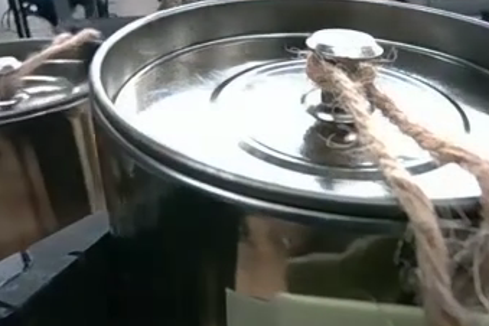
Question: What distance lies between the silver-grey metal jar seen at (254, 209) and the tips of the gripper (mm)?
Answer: About 53 millimetres.

